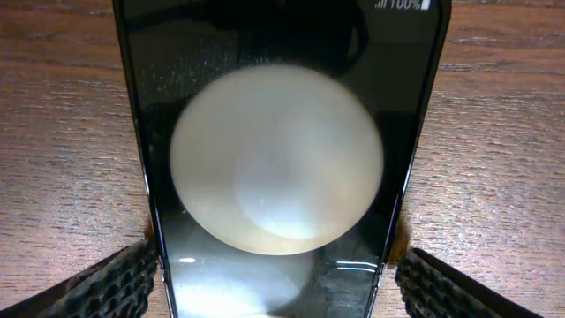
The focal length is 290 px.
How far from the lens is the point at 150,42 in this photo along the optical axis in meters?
0.068

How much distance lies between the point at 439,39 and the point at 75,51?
0.091 m

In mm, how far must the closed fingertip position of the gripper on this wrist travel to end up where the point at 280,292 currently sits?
13

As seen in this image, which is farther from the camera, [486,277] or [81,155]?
[486,277]

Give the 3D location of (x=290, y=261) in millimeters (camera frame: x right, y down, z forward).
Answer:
(3, 33, 93)

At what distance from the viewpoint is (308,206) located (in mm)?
80

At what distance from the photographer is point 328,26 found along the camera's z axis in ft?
0.213

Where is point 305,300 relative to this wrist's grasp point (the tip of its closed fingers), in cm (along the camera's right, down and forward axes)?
(0.9, 1.7, 0.7)

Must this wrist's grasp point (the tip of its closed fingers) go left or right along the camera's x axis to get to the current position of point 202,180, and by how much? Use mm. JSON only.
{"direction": "left", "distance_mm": 21}

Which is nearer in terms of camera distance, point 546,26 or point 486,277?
point 546,26

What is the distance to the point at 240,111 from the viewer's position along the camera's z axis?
0.071 m

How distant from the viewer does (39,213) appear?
0.305 feet

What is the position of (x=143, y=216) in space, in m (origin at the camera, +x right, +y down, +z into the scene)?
(-0.046, 0.019, 0.094)

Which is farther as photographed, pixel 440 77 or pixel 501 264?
pixel 501 264

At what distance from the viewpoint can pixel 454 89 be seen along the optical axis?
7.7 centimetres

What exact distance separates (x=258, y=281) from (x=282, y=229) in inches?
1.04

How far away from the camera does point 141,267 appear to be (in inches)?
3.45

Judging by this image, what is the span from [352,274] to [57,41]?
10.9 centimetres

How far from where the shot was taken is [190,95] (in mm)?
71

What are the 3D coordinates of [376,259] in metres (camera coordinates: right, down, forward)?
(0.031, 0.033, 0.096)

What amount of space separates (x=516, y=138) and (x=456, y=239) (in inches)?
1.49

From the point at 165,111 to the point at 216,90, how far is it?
1.5 centimetres

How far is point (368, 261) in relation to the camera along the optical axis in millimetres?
96

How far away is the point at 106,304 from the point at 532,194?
12.8cm
